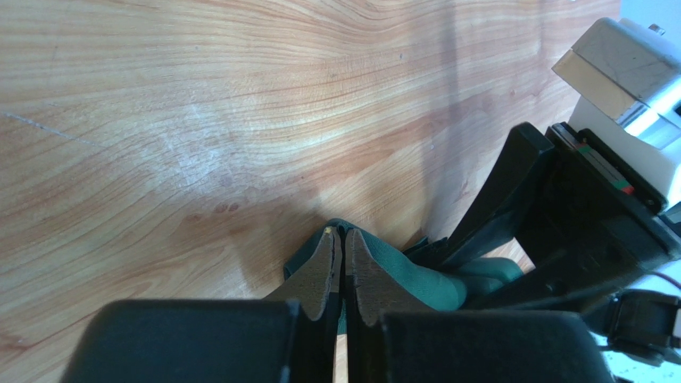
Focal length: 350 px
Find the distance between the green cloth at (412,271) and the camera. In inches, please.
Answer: 7.4
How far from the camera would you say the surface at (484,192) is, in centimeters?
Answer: 20.2
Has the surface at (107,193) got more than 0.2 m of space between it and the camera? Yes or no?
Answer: no
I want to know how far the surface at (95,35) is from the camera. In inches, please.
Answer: 4.0
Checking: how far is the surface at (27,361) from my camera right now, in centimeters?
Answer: 10.2
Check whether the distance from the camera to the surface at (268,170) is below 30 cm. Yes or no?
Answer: yes
